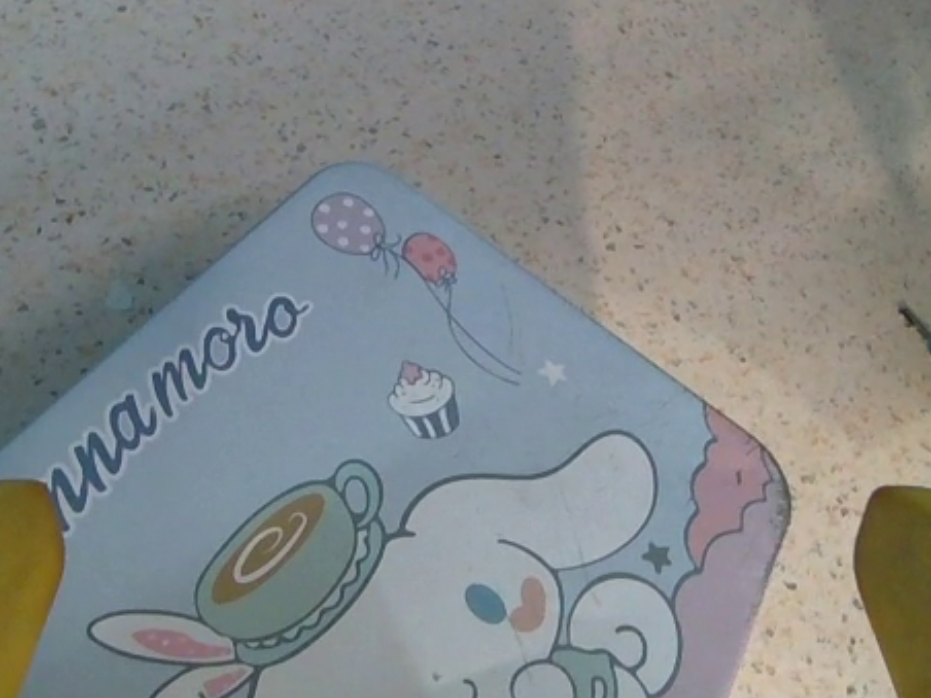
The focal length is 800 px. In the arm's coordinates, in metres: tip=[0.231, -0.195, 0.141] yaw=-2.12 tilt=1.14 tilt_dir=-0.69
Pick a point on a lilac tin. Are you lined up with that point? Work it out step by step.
Lilac tin: at (196, 456)
Going straight down, the gripper lands at: (362, 624)
Error right in the picture ≈ -0.032 m
Error up in the picture ≈ 0.025 m
Picture right, in the arm's axes = (cos(yaw), sin(yaw)) = (cos(-2.12), sin(-2.12)) = (-0.522, -0.853)
Picture up, in the arm's axes = (-sin(yaw), cos(yaw)) = (0.853, -0.522)
Move = error right * picture right + error up * picture up = -0.032 * (-0.522, -0.853) + 0.025 * (0.853, -0.522) = (0.038, 0.014) m
Target = tip + move = (0.231, -0.195) + (0.038, 0.014) = (0.269, -0.181) m
Length of the move = sqrt(0.038^2 + 0.014^2) = 0.040 m
Lined up (within 0.02 m)? 0.040 >= 0.02, so no
